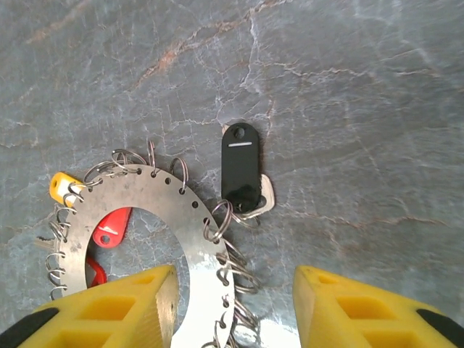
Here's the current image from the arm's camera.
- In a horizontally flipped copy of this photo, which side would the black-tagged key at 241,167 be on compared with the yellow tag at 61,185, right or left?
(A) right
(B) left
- B
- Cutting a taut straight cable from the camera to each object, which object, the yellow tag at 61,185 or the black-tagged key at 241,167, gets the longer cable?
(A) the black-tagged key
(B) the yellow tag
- B
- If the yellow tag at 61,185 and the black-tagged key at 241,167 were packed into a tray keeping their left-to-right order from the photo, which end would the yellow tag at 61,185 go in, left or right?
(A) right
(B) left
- B
